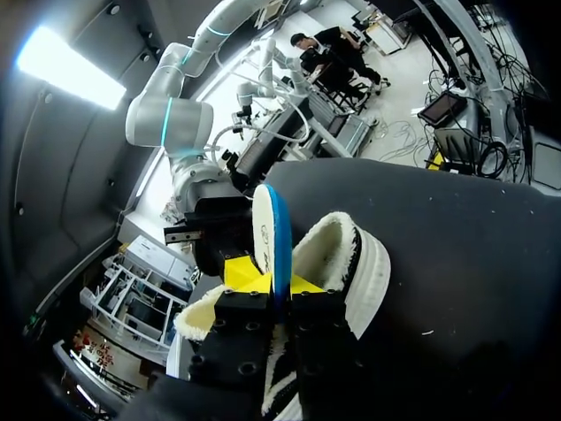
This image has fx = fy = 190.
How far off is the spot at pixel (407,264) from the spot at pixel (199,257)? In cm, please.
It comes to 22.3 centimetres.
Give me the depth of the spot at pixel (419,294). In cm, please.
9.3 centimetres, roughly.
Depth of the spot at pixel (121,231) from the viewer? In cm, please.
350.0 centimetres from the camera.
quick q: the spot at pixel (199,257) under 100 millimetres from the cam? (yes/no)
No
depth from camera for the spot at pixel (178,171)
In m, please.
The spot at pixel (178,171) sits about 0.281 metres away.
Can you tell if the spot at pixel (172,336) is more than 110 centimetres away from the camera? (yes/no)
Yes
